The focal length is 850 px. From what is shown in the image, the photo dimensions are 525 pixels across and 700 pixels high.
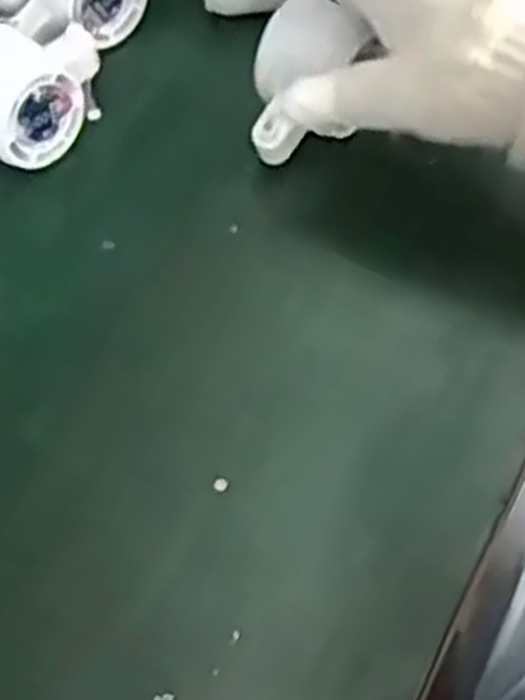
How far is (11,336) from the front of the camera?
45.3 cm

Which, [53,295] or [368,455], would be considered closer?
[368,455]

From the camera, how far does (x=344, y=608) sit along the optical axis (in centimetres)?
35.9

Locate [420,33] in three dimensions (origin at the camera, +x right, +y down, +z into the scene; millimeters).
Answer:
(71, -141, 413)

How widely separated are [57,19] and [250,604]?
0.360 meters

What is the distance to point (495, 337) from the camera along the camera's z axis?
0.432 metres

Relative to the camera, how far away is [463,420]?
404 mm

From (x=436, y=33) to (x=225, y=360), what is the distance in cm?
17.7

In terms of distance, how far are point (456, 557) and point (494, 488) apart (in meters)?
0.039

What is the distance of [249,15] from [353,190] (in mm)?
131

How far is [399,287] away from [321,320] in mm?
46

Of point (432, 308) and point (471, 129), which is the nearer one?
point (471, 129)

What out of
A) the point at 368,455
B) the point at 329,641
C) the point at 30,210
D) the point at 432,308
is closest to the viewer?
the point at 329,641

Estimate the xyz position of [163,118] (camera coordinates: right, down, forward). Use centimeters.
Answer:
(-5.7, -13.0, 51.3)

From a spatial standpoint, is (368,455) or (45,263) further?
(45,263)

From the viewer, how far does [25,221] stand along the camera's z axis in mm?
483

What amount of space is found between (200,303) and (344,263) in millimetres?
78

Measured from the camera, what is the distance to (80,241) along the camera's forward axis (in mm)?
478

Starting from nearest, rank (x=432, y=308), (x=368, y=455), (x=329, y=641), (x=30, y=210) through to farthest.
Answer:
1. (x=329, y=641)
2. (x=368, y=455)
3. (x=432, y=308)
4. (x=30, y=210)

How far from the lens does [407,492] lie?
1.263 feet

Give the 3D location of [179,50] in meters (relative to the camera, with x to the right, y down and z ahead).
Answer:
(-0.050, -0.174, 0.537)

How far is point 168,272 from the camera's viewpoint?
18.11 inches

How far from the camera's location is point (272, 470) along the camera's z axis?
1.304 ft
